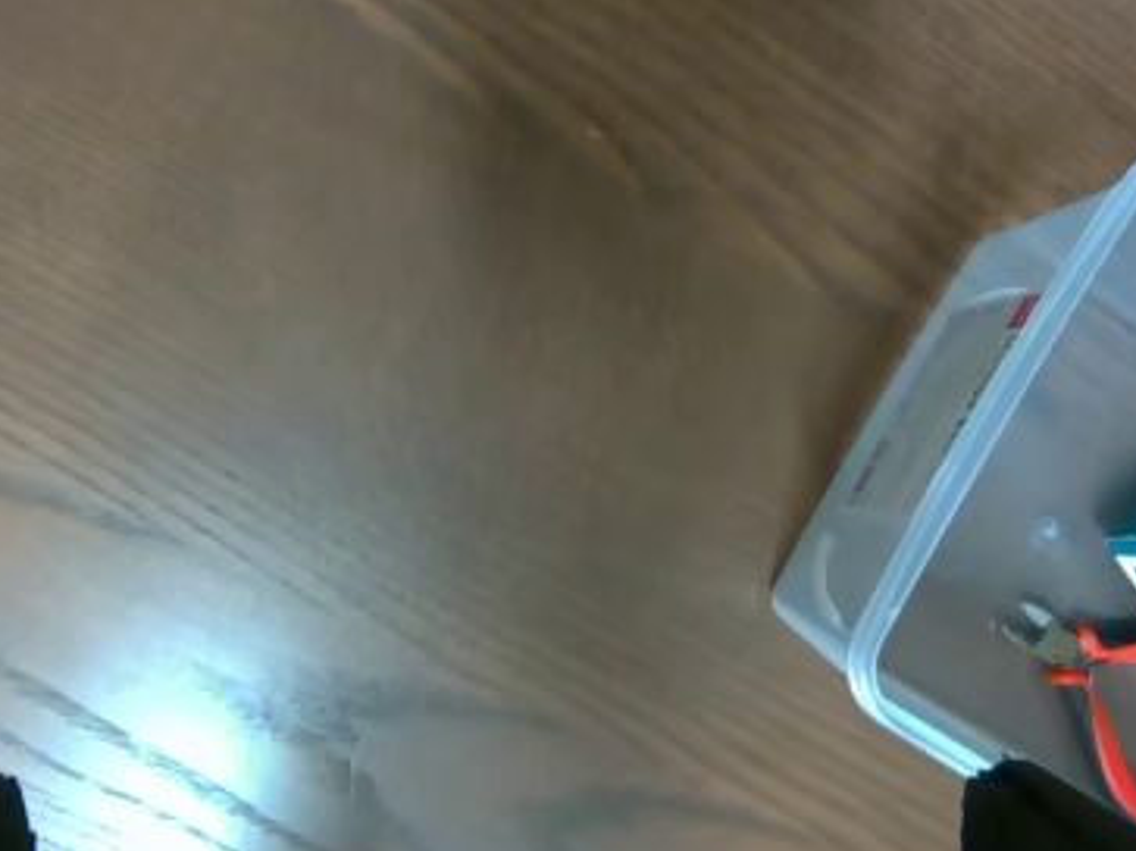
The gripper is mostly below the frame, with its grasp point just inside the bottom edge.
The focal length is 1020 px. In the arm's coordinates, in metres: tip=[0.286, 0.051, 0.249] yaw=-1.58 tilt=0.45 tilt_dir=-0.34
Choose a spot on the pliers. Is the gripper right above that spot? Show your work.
Pliers: at (1065, 642)
Where the gripper would land: (411, 527)
Gap right in the image ≈ 0.248 m
Gap up in the image ≈ -0.046 m
Image right, in the arm's axes = (cos(yaw), sin(yaw)) = (cos(-1.58), sin(-1.58)) = (-0.009, -1.000)
Image up, in the arm's axes = (-sin(yaw), cos(yaw)) = (1.000, -0.009)
Move = gap right * image right + gap up * image up = 0.248 * (-0.009, -1.000) + (-0.046) * (1.000, -0.009) = (-0.048, -0.248) m
Goal = tip + move = (0.286, 0.051) + (-0.048, -0.248) = (0.238, -0.197) m
Length of the move = sqrt((-0.048)^2 + (-0.248)^2) = 0.253 m
Lined up (within 0.02 m)? 0.253 >= 0.02, so no
